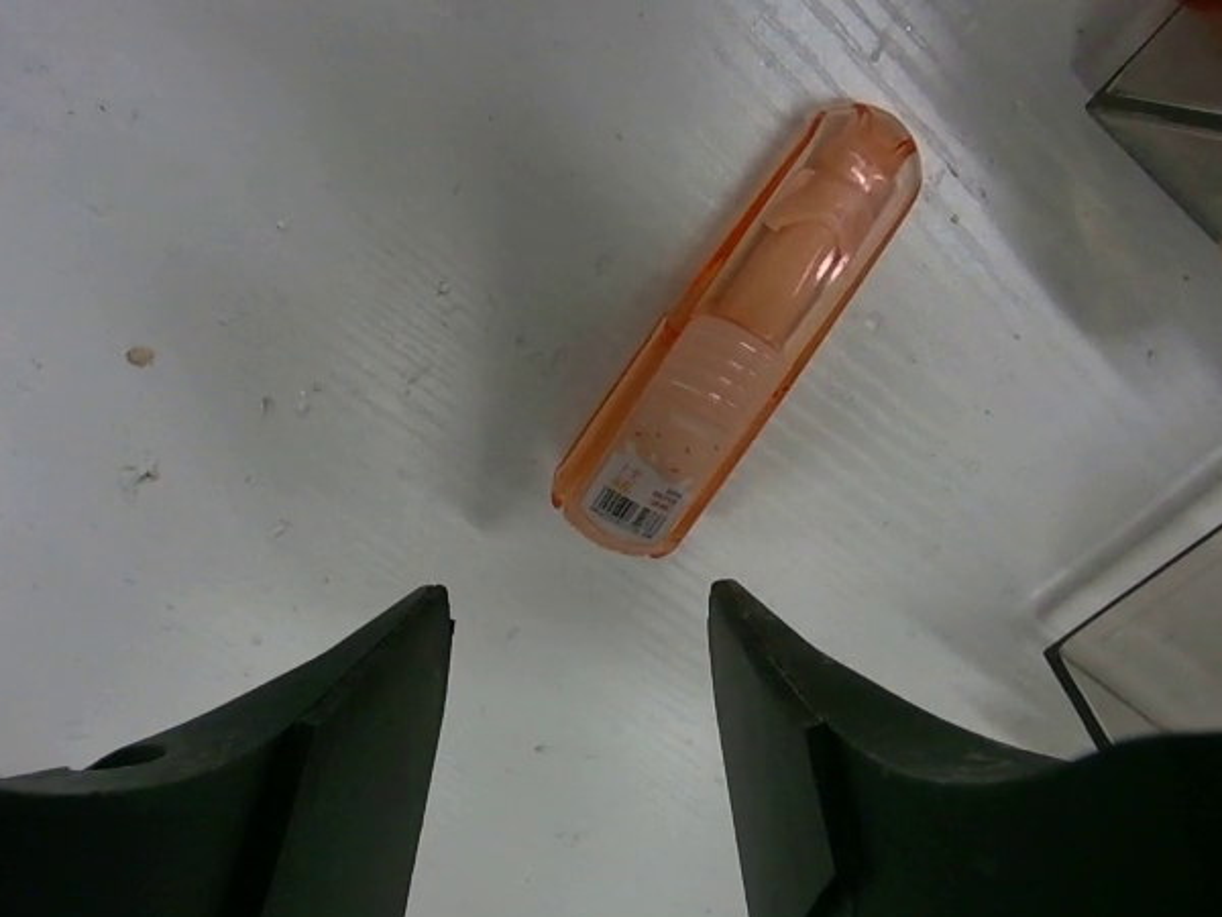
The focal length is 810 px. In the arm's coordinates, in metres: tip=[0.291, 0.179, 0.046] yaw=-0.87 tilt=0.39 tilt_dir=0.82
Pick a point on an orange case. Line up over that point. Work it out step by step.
Orange case: pixel (736, 327)
Where the gripper would land: (586, 539)
Offset right in the image ~ 0.027 m
Offset up in the image ~ 0.049 m
Image right, in the arm's axes = (cos(yaw), sin(yaw)) = (cos(-0.87), sin(-0.87)) = (0.645, -0.764)
Image up, in the arm's axes = (-sin(yaw), cos(yaw)) = (0.764, 0.645)
Move = offset right * image right + offset up * image up = 0.027 * (0.645, -0.764) + 0.049 * (0.764, 0.645) = (0.055, 0.011) m
Target = tip + move = (0.291, 0.179) + (0.055, 0.011) = (0.346, 0.190) m
Distance to move = sqrt(0.055**2 + 0.011**2) = 0.056 m
Already lined up (within 0.02 m)? 0.056 >= 0.02, so no
